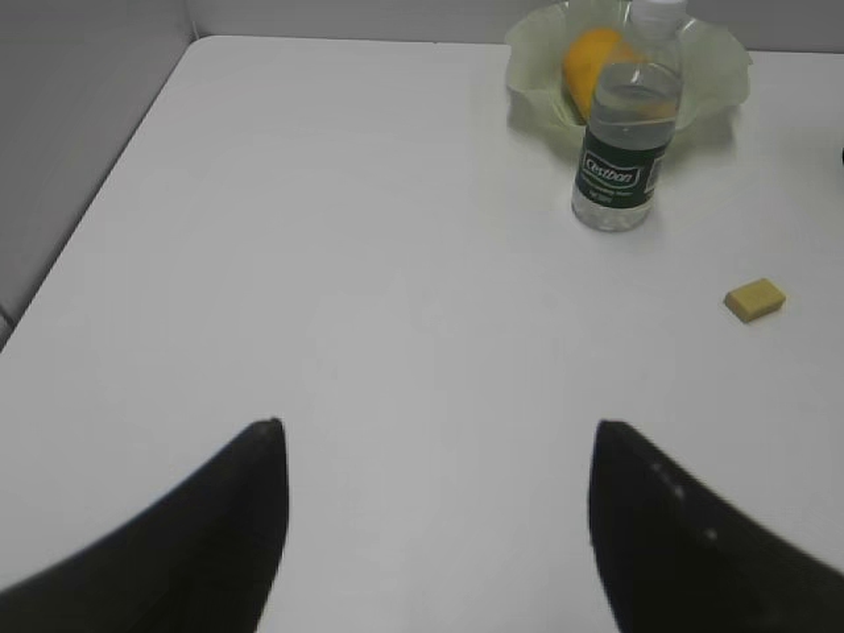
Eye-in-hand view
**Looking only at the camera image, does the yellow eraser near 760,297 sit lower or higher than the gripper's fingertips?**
Higher

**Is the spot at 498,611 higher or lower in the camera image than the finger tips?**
Lower

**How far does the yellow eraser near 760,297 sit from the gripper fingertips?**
38.5 centimetres

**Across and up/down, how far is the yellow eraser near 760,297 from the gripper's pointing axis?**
22.0 centimetres to the right, 8.6 centimetres down

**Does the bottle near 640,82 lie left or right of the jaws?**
Right

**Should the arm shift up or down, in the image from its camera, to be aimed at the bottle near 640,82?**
Up

